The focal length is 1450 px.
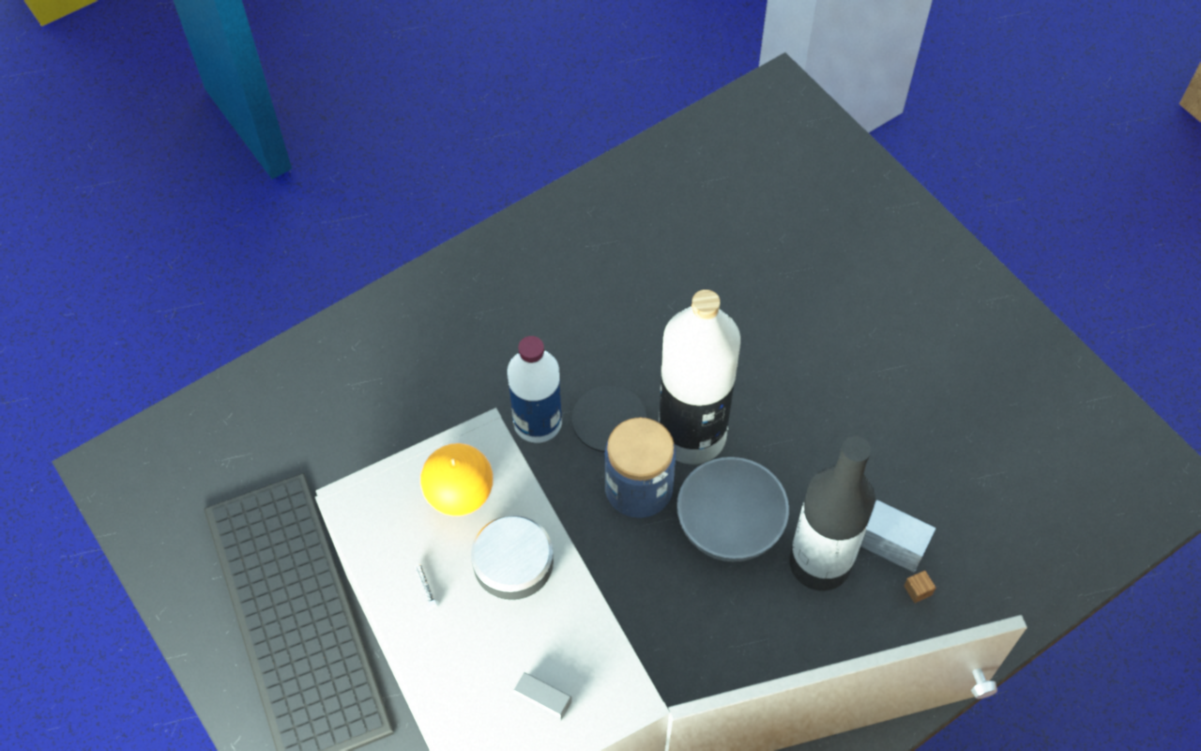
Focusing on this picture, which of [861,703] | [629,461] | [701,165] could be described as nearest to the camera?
[861,703]

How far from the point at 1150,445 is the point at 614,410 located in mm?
689

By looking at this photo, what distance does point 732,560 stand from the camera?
173.5 centimetres

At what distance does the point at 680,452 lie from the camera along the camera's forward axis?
182.9cm

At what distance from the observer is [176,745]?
2.480 metres

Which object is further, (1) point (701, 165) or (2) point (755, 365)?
(1) point (701, 165)

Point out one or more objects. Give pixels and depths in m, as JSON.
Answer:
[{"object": "can", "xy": [512, 558], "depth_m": 1.502}, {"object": "keyboard", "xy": [296, 620], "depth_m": 1.731}]

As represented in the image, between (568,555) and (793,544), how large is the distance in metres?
0.336

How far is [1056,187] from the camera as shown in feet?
10.081

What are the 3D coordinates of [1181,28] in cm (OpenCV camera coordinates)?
(132.0, -78.8, 329.8)

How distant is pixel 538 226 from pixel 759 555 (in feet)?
1.933

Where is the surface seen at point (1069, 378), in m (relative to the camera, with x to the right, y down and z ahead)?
(0.616, 0.004, 1.910)

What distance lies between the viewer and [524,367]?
68.38 inches

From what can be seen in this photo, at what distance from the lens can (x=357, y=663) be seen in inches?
66.96

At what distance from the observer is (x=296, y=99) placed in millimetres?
3205

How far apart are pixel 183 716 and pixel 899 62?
1.882 meters

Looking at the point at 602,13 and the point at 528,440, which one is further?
the point at 602,13

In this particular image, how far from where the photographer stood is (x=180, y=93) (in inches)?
126.60
